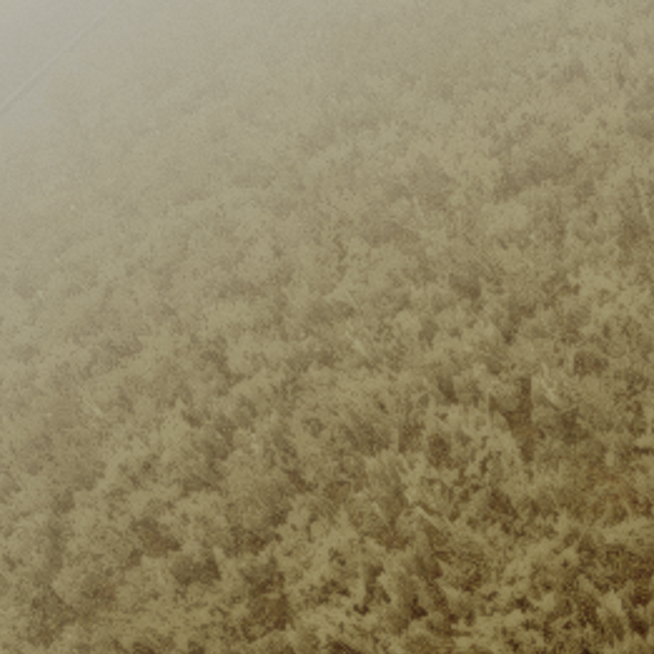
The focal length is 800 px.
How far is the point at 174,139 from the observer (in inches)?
496

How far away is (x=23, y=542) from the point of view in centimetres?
685

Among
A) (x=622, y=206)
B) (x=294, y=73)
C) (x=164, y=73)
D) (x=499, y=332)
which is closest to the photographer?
(x=499, y=332)

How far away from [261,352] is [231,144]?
16.7ft

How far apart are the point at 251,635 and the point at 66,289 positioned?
616 centimetres

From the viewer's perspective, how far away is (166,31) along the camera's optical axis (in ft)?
58.8

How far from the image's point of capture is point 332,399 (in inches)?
256

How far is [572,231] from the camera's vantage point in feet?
23.0

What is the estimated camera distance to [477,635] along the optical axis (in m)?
4.22

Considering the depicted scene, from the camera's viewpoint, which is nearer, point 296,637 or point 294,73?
point 296,637

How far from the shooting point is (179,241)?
9456 mm

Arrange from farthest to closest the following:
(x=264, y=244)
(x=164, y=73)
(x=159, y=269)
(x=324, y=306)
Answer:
1. (x=164, y=73)
2. (x=159, y=269)
3. (x=264, y=244)
4. (x=324, y=306)

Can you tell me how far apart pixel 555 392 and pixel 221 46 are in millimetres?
11341

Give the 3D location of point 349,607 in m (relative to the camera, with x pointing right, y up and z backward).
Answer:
(0.14, -1.69, -4.94)

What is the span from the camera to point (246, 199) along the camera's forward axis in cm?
1013

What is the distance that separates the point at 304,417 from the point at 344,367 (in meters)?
0.54

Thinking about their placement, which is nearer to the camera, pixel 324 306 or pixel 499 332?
pixel 499 332

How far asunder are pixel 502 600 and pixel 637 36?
21.7ft

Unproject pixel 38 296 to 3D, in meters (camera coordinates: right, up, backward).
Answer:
(-3.83, 0.43, -10.68)

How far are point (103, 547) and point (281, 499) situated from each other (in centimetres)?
153

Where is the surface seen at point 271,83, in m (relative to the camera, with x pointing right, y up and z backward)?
(-0.85, 3.80, -12.30)

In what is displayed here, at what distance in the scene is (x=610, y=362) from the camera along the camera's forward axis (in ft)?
18.5

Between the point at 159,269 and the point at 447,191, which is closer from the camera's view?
the point at 447,191
